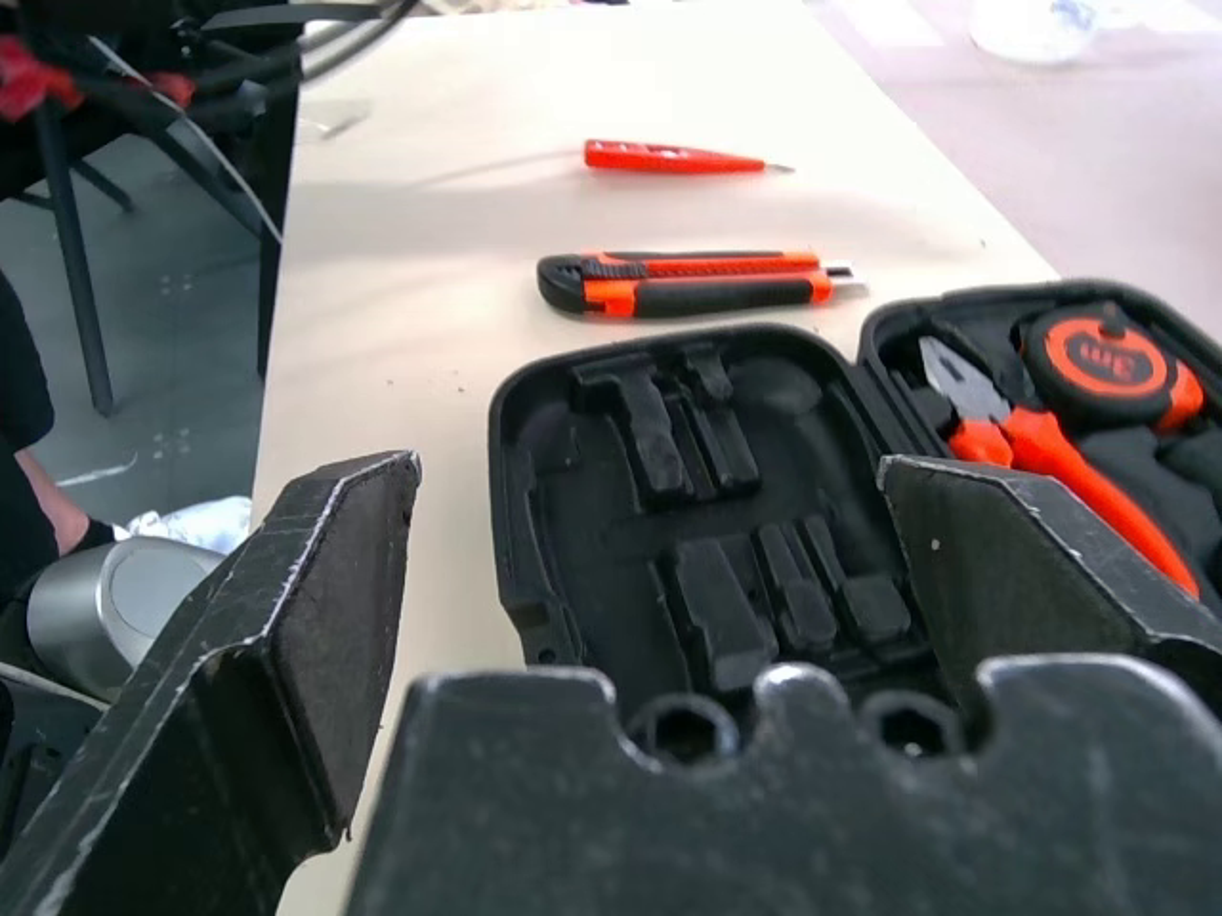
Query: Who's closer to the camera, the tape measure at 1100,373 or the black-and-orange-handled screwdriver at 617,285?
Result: tape measure
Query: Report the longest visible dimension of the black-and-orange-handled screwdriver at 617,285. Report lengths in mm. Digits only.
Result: 156
